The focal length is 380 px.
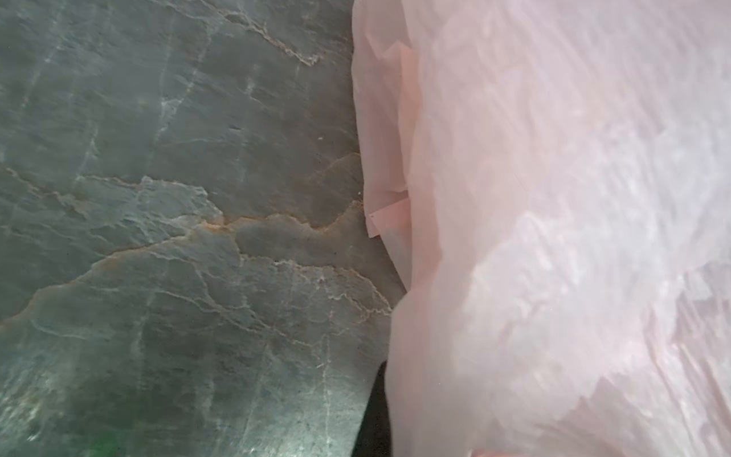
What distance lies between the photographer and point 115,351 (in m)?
0.127

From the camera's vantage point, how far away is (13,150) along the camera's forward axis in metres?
0.118

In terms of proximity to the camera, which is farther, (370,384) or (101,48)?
(370,384)

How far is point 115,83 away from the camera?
0.413ft

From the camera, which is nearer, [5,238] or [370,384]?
[5,238]

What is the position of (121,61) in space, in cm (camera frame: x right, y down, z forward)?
(-7.8, -5.1, 12.7)

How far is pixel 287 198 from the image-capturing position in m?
0.144

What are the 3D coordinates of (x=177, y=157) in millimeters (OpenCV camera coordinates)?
(-62, -23, 132)

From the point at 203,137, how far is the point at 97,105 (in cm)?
3.1

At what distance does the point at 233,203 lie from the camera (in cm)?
13.8

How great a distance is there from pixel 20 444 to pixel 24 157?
0.073m

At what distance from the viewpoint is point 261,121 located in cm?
14.1

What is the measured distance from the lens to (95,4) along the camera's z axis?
0.406 ft

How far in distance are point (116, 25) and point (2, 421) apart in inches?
4.31

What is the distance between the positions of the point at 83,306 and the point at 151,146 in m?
0.048

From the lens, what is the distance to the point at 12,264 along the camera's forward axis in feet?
0.389

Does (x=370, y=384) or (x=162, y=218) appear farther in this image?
(x=370, y=384)

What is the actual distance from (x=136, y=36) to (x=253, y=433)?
0.128 m

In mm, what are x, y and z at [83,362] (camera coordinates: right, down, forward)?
(-80, 34, 125)

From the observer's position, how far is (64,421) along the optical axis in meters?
0.123

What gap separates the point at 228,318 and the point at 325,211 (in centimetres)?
4.7
